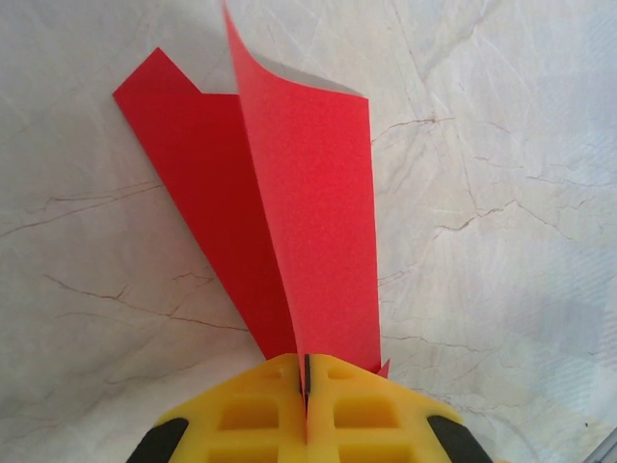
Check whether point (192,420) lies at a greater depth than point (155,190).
No.
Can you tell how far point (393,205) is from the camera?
Point (393,205) sits about 14.7cm away.
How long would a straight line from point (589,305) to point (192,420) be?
It comes to 34.2cm.
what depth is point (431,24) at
The camera is 14.4cm from point (431,24).
